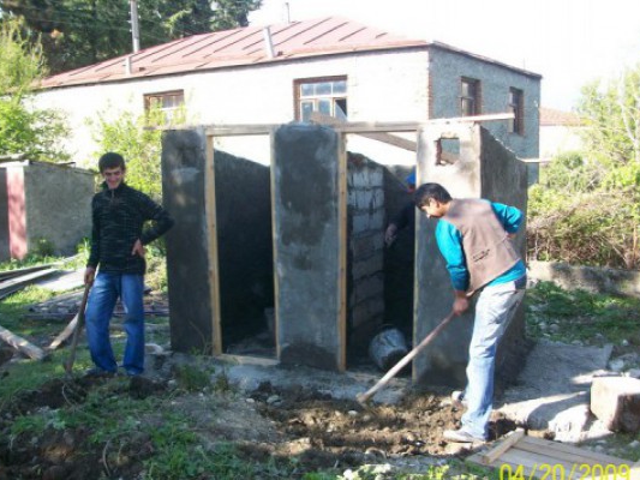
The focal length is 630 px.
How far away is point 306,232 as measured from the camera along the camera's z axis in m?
5.80

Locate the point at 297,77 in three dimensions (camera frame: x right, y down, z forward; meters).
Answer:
(-0.58, -4.12, 15.98)

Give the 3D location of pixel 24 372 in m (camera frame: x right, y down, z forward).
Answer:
(-2.83, 1.27, 5.98)

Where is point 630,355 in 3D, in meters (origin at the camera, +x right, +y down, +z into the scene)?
(3.16, 1.18, 6.49)

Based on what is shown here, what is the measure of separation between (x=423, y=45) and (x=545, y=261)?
6.35m

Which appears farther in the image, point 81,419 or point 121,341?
point 121,341

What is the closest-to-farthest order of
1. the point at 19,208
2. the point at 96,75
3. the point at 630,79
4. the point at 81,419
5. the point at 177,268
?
the point at 81,419, the point at 177,268, the point at 630,79, the point at 19,208, the point at 96,75

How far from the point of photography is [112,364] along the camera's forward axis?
17.8 ft

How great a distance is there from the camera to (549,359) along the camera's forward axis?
6.09 metres

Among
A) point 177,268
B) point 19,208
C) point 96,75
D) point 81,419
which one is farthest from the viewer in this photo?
point 96,75

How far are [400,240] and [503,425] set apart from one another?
3.17 m

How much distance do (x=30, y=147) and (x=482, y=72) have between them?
12.1m

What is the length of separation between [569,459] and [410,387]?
164cm

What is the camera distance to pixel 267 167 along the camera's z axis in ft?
24.3

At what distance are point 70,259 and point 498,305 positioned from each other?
1031 centimetres

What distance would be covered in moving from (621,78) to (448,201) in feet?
21.4

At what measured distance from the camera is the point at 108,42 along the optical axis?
28142mm

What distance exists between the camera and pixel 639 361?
20.8ft

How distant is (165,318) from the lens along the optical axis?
8604mm

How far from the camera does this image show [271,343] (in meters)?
6.96

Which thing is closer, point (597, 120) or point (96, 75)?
point (597, 120)

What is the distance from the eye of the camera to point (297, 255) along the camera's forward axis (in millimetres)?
5864

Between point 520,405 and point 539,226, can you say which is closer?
point 520,405
